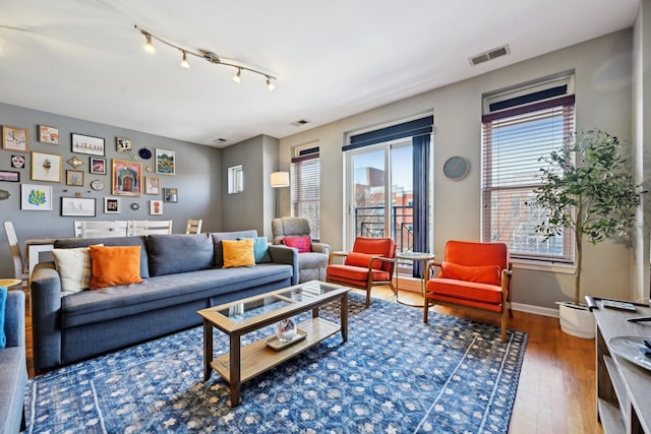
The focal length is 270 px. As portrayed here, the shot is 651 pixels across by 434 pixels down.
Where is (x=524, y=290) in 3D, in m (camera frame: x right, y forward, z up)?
(2.23, 2.99, -0.82)

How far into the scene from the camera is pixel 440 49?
2.75 m

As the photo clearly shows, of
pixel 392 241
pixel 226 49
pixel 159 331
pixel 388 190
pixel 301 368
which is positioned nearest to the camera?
pixel 301 368

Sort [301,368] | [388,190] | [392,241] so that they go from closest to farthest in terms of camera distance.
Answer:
[301,368] → [392,241] → [388,190]

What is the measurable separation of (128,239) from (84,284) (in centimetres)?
59

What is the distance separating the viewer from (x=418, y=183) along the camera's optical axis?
376 centimetres

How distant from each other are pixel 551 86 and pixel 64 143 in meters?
7.02

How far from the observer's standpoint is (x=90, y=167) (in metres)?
4.71

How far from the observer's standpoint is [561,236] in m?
2.84

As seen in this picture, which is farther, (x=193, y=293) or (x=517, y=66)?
(x=517, y=66)

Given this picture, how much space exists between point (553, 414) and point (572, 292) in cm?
181

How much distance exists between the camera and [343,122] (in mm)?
4703

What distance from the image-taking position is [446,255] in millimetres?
3086

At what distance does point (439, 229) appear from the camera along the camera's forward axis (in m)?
3.59

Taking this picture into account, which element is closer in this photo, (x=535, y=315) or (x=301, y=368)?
(x=301, y=368)

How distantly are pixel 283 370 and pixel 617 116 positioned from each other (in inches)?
146

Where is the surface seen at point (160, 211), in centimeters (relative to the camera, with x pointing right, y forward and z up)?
(-345, 557, 11)

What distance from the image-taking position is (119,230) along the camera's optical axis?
357cm

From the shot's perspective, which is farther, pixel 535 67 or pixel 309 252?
pixel 309 252

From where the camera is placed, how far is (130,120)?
15.3 feet

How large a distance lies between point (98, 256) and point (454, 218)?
386cm

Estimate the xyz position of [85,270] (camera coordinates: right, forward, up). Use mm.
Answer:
(-2075, 2311, -467)

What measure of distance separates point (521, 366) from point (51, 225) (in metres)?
6.44
